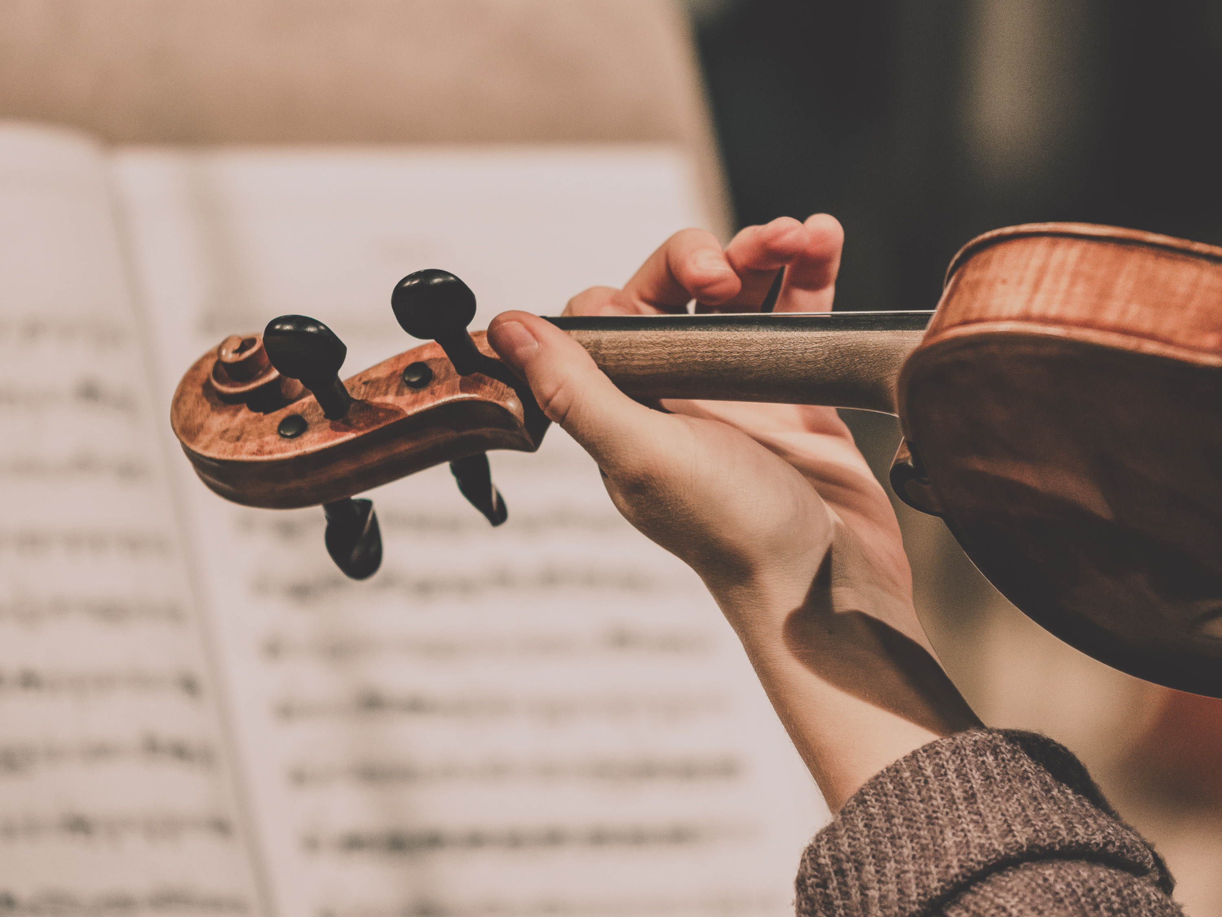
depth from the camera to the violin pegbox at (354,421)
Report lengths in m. Around 0.268 metres
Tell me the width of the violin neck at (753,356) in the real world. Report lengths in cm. Around 2.5 centimetres
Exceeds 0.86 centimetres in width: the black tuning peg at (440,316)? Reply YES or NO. YES
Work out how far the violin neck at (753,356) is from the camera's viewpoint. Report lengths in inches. Around 10.3 inches
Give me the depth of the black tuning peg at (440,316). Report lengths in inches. Around 9.3 inches
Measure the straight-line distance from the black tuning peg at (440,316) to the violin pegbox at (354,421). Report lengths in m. Around 0.053 metres
